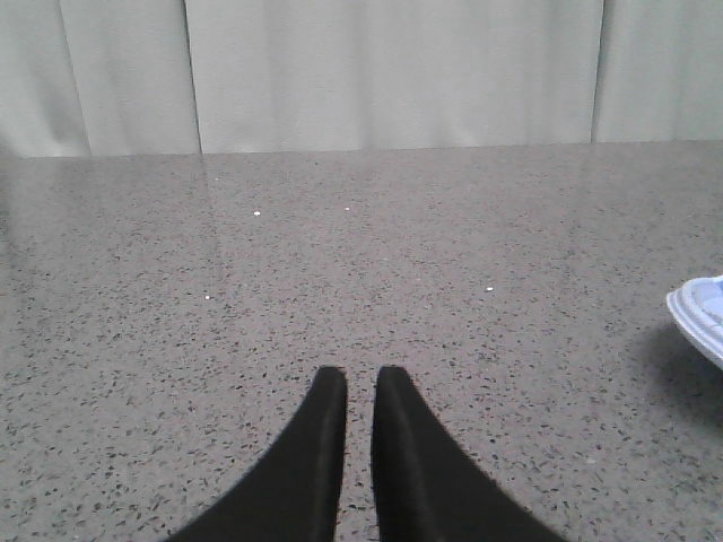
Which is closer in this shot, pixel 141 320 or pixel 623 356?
pixel 623 356

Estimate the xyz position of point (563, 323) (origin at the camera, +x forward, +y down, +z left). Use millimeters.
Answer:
(294, 39, -106)

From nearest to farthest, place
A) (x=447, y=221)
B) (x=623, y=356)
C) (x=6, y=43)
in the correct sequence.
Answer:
(x=623, y=356) < (x=447, y=221) < (x=6, y=43)

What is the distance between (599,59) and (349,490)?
1.800ft

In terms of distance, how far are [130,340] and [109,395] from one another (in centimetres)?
4.3

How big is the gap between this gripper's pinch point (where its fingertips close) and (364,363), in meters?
0.151

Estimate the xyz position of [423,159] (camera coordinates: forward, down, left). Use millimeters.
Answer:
(574, -92, -63)

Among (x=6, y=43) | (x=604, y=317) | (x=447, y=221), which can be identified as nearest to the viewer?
(x=604, y=317)

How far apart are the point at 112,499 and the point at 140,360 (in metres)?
0.083

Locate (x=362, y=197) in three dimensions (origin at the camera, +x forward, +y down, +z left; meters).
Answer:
(0.476, -0.044, 0.000)

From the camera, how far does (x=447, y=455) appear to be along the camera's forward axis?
0.264ft

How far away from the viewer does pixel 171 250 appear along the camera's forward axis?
1.262ft

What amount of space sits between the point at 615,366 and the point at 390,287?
0.127 metres

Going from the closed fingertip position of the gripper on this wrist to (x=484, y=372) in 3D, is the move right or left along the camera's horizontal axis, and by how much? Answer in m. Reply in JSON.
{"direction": "right", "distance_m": 0.057}

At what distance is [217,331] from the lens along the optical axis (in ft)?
0.960

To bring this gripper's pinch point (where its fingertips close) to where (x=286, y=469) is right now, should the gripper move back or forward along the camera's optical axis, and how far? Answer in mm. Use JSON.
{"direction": "back", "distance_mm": 41}

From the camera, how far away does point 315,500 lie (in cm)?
6.8

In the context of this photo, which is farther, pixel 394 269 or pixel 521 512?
pixel 394 269

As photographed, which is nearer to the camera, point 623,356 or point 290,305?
point 623,356

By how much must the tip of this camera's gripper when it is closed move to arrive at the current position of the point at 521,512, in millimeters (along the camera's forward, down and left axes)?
(-48, -1, -20)

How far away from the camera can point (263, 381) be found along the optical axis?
0.255 meters

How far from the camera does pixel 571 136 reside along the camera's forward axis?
2.043ft

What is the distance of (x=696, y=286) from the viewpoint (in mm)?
253

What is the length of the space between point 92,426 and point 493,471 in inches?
6.35

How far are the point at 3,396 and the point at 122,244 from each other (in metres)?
0.163

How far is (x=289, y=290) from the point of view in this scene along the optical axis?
1.081ft

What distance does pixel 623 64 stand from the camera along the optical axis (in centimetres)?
59.0
